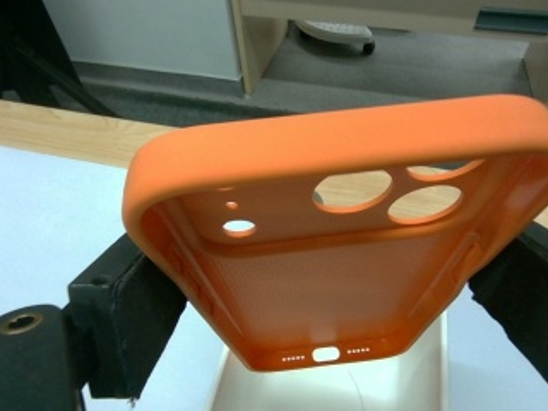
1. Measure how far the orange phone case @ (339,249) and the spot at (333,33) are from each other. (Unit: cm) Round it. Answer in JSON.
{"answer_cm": 171}
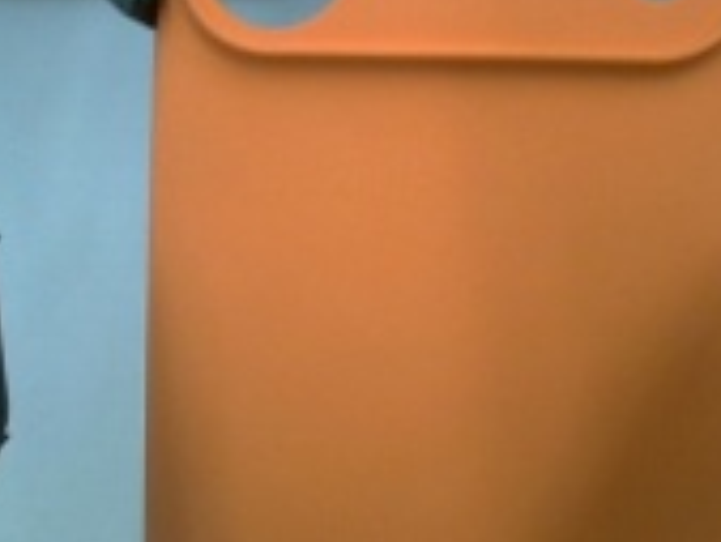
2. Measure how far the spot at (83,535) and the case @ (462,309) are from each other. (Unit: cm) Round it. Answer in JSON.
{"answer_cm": 13}
